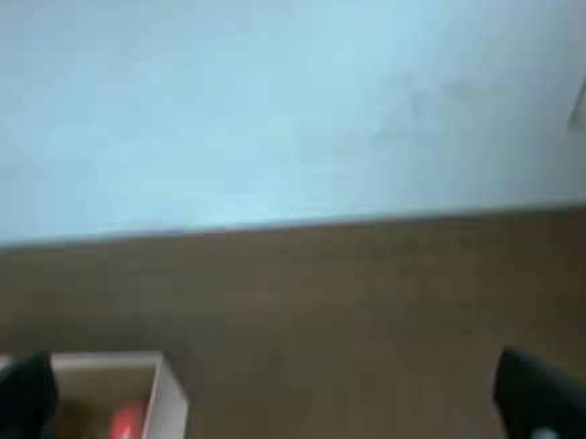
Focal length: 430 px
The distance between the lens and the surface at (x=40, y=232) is 25.7 inches.
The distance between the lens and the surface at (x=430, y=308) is 20.6 inches.
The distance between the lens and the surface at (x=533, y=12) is 18.3 inches.
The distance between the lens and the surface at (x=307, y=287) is 22.0 inches.
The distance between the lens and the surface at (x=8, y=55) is 18.4 inches.
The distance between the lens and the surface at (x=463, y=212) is 25.4 inches.
